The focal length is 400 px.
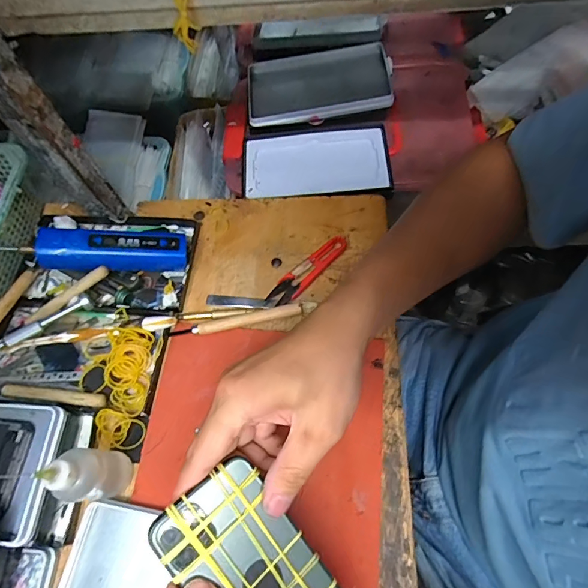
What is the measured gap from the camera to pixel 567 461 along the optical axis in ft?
0.943

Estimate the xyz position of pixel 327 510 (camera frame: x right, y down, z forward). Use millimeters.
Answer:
(26, 171, 316)

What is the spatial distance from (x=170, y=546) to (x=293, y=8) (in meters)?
0.346

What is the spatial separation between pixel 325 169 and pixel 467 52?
27.1 centimetres

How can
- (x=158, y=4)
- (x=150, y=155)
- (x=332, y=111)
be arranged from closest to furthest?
1. (x=158, y=4)
2. (x=332, y=111)
3. (x=150, y=155)

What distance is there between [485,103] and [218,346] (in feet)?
1.629

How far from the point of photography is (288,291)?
0.404 meters

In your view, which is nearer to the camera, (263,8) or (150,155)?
(263,8)

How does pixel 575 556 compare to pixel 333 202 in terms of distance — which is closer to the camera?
pixel 575 556

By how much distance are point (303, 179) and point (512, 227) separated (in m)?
0.246

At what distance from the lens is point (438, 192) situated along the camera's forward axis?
1.124ft

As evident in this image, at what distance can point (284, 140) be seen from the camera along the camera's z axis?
0.494 meters

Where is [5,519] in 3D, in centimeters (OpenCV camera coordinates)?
(-22.1, 17.3, 30.6)

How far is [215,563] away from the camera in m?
0.234

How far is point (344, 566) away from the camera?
30.4 cm

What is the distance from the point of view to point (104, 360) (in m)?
0.377

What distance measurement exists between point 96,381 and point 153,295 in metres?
0.097

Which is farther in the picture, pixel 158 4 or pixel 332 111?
pixel 332 111

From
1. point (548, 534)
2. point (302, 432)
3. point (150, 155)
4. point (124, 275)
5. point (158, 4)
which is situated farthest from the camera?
point (150, 155)

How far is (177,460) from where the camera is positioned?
0.344m

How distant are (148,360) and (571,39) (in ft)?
1.931

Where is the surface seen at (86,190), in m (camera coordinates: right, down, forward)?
(-0.205, -0.102, 0.396)

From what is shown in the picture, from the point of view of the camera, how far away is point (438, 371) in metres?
0.505
